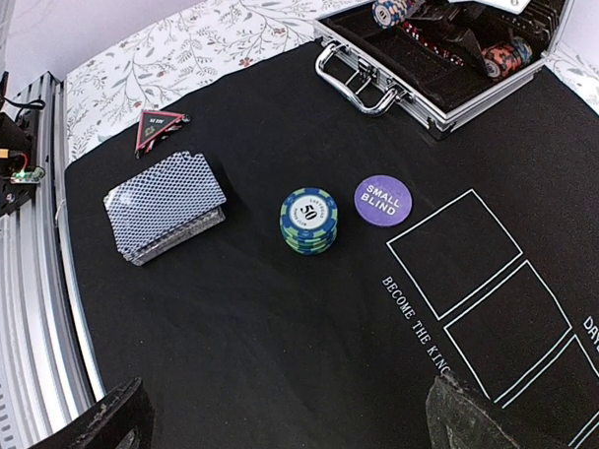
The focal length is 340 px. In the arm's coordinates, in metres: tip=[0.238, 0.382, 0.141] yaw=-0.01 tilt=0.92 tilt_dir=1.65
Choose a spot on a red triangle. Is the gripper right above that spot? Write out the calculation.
Red triangle: at (161, 126)
Going straight down, the gripper lands at: (315, 391)
Error right in the image ≈ -0.143 m
Error up in the image ≈ 0.249 m
Image right, in the arm's axes = (cos(yaw), sin(yaw)) = (cos(-0.01), sin(-0.01)) = (1.000, -0.010)
Image up, in the arm's axes = (-sin(yaw), cos(yaw)) = (0.010, 1.000)
Move = error right · image right + error up · image up = -0.143 · (1.000, -0.010) + 0.249 · (0.010, 1.000) = (-0.141, 0.250) m
New position = tip + move = (0.238, 0.382) + (-0.141, 0.250) = (0.097, 0.632) m
Length of the move = √((-0.141)² + 0.250²) = 0.287 m
Lined up (within 0.02 m)? 0.287 ≥ 0.02, so no
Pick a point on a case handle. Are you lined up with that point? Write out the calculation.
Case handle: at (358, 86)
Going straight down, the gripper lands at: (315, 391)
Error right in the image ≈ 0.063 m
Error up in the image ≈ 0.277 m
Image right, in the arm's axes = (cos(yaw), sin(yaw)) = (cos(-0.01), sin(-0.01)) = (1.000, -0.010)
Image up, in the arm's axes = (-sin(yaw), cos(yaw)) = (0.010, 1.000)
Move = error right · image right + error up · image up = 0.063 · (1.000, -0.010) + 0.277 · (0.010, 1.000) = (0.066, 0.276) m
New position = tip + move = (0.238, 0.382) + (0.066, 0.276) = (0.304, 0.658) m
Length of the move = √(0.066² + 0.276²) = 0.284 m
Lined up (within 0.02 m)? 0.284 ≥ 0.02, so no
